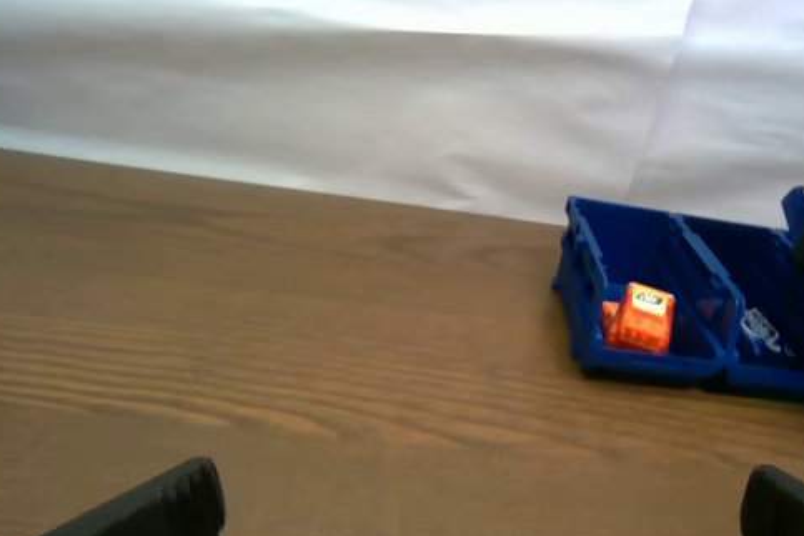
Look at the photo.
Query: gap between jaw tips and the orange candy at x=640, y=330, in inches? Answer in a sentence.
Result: The straight-line distance between the gripper tips and the orange candy at x=640, y=330 is 12.3 in.
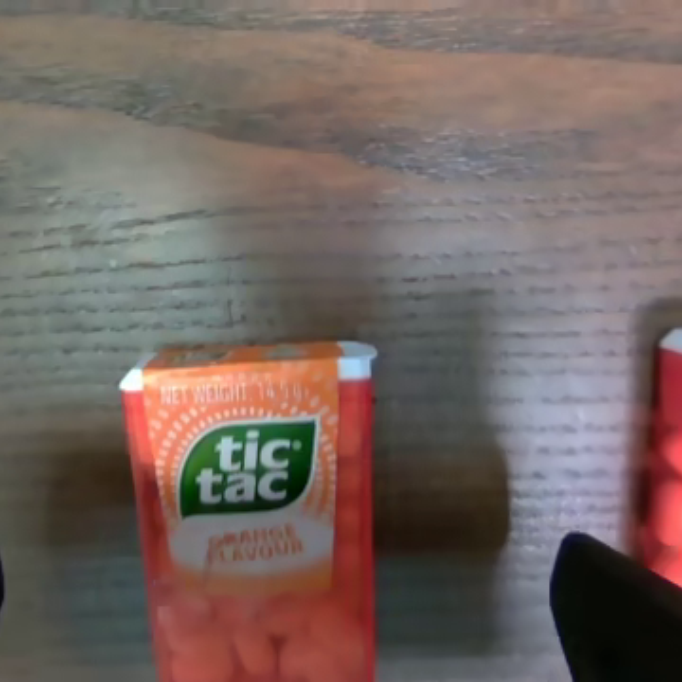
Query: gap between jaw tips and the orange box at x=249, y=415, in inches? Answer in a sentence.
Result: The straight-line distance between the gripper tips and the orange box at x=249, y=415 is 1.0 in.
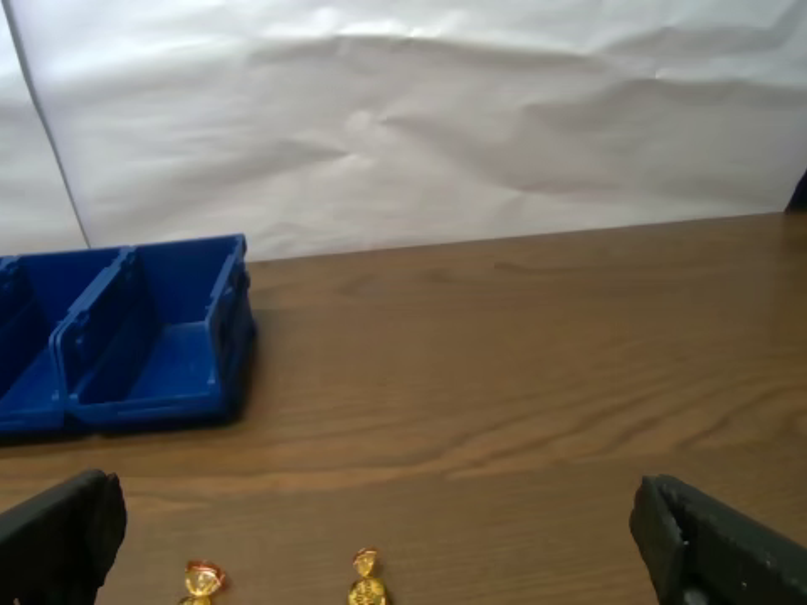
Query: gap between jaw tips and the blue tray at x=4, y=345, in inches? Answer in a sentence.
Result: The straight-line distance between the gripper tips and the blue tray at x=4, y=345 is 17.5 in.
